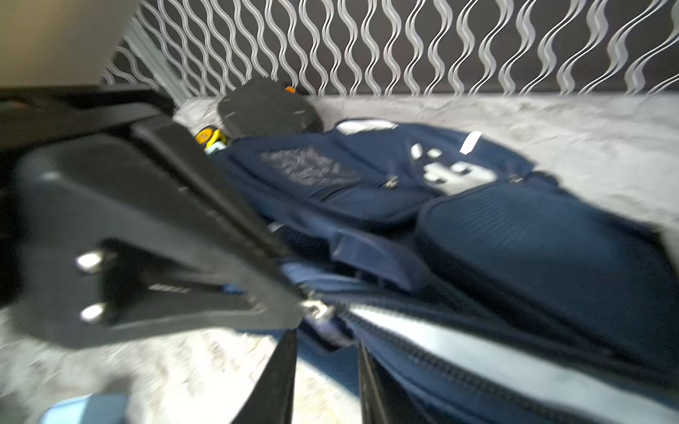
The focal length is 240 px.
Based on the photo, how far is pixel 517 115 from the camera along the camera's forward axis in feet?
1.31

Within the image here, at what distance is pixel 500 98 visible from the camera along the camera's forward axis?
1.412ft

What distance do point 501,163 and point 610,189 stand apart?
141mm

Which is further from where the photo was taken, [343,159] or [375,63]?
[375,63]

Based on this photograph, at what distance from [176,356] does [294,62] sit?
0.57m

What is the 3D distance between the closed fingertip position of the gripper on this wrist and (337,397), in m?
0.21

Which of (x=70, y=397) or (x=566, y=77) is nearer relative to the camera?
(x=70, y=397)

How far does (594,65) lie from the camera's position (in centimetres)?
38.0

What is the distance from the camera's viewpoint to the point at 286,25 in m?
0.50

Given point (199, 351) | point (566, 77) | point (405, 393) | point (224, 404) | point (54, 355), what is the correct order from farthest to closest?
point (566, 77) → point (54, 355) → point (199, 351) → point (224, 404) → point (405, 393)

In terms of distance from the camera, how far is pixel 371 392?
0.07 metres

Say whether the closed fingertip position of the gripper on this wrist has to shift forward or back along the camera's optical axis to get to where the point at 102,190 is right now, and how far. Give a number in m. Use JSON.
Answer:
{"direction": "back", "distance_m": 0.037}

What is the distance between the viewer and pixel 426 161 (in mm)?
330

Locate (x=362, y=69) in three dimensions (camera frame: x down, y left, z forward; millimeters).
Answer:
(-284, -71, 519)

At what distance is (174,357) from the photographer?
31.5cm

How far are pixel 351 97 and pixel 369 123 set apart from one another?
16.7 cm

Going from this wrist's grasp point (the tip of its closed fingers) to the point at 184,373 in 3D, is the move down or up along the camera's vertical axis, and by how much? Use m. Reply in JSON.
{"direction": "down", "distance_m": 0.146}

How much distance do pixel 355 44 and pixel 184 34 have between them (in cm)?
45.0

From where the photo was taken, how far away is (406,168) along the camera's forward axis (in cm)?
33.0

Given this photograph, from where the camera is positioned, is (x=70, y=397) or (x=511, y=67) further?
(x=511, y=67)

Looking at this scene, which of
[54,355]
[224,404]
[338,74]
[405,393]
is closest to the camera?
[405,393]

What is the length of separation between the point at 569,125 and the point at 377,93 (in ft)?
1.12

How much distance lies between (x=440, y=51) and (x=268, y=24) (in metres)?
0.36

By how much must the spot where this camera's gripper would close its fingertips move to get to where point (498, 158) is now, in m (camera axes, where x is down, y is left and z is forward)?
(-0.111, -0.218, 0.213)

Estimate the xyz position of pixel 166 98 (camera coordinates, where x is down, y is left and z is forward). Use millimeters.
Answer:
(-47, 76, 109)

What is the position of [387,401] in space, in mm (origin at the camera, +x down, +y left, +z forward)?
(46, -15, 61)

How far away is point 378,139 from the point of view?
14.70 inches
